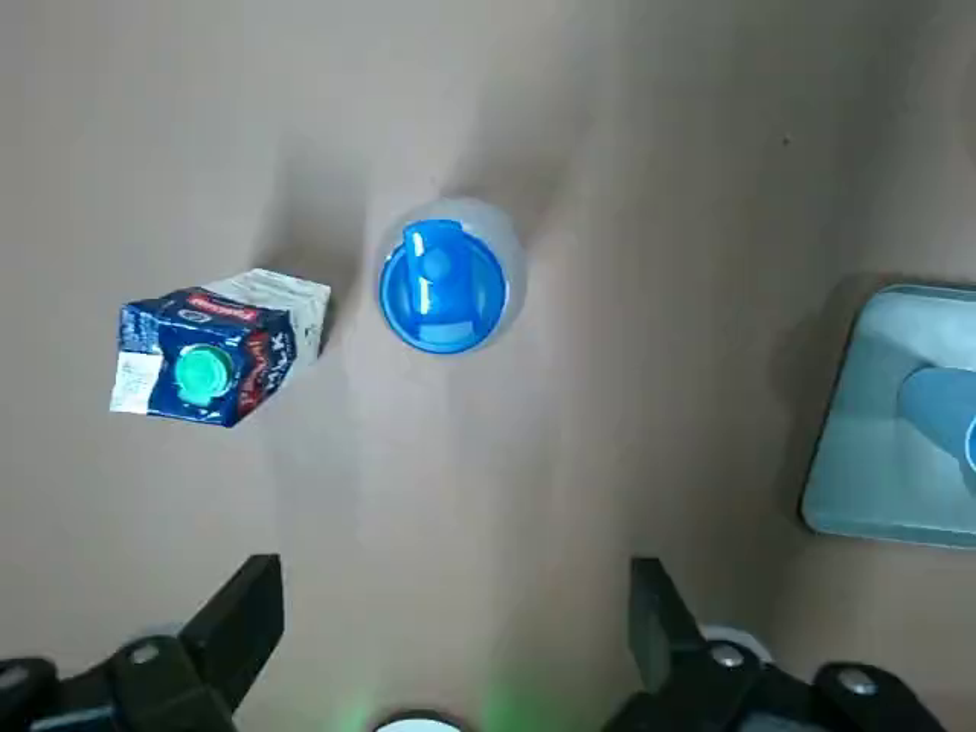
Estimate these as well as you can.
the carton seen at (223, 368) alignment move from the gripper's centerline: 16 centimetres left; 3 centimetres up.
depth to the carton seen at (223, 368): 36 centimetres.
